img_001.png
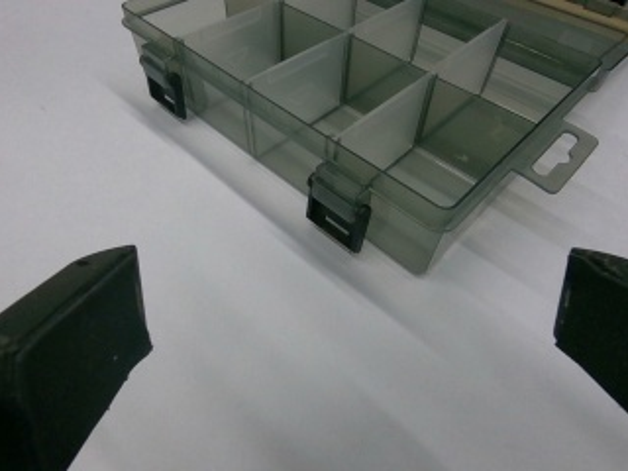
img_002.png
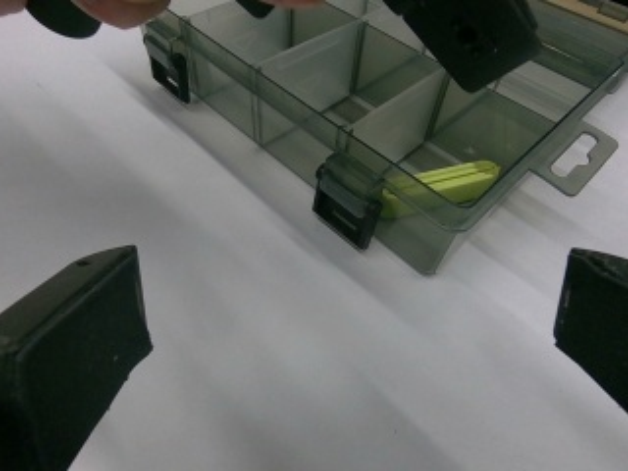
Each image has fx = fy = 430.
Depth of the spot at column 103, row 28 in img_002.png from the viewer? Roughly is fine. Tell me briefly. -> 25 centimeters.
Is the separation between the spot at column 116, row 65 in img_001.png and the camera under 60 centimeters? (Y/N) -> Y.
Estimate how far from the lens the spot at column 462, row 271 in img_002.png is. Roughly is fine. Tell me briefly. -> Roughly 17 centimeters.
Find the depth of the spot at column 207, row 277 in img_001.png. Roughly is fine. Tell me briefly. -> 17 centimeters.
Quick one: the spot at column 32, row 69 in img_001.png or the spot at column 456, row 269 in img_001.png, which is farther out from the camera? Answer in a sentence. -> The spot at column 32, row 69 in img_001.png is farther.
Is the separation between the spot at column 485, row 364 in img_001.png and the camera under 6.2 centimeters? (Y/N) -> N.
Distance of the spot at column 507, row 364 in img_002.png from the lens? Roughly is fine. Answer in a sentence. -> It's about 14 centimeters away.
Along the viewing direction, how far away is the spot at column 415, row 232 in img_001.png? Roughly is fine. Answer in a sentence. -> The spot at column 415, row 232 in img_001.png sits about 15 centimeters away.
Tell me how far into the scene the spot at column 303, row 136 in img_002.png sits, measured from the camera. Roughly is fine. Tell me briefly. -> 16 centimeters, roughly.
